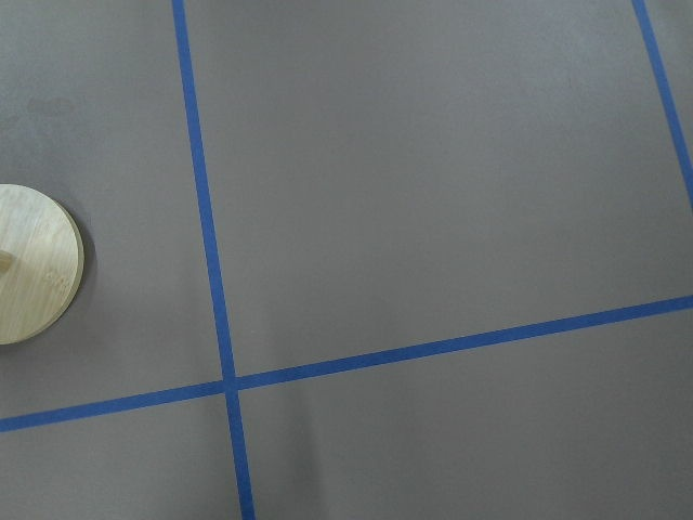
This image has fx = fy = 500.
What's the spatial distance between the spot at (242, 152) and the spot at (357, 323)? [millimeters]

171 mm

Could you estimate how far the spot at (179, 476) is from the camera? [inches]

15.2 in

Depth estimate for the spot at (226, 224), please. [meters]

0.411 m

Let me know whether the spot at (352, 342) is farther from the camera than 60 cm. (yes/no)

no

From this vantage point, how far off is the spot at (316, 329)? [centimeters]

40.0 cm

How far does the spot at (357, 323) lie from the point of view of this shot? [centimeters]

40.0 cm

